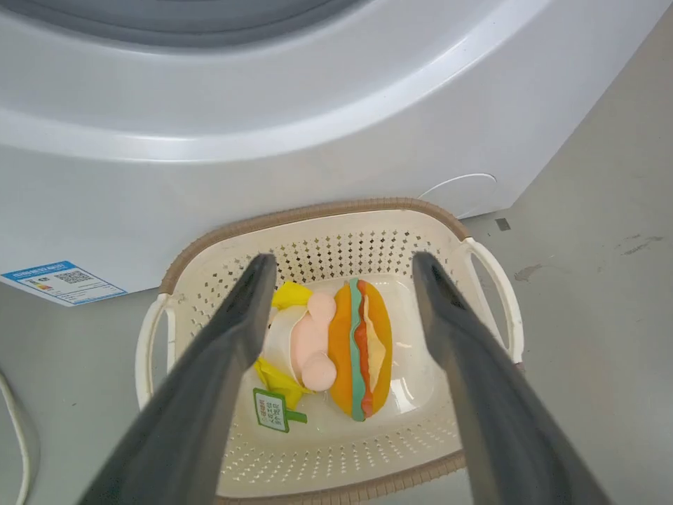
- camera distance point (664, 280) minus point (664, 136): -10 centimetres
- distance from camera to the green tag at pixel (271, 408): 36 centimetres
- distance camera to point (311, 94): 25 centimetres
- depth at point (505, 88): 26 centimetres
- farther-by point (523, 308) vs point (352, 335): 10 centimetres
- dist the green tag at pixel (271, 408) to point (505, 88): 37 centimetres
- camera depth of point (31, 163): 23 centimetres
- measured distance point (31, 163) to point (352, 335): 29 centimetres
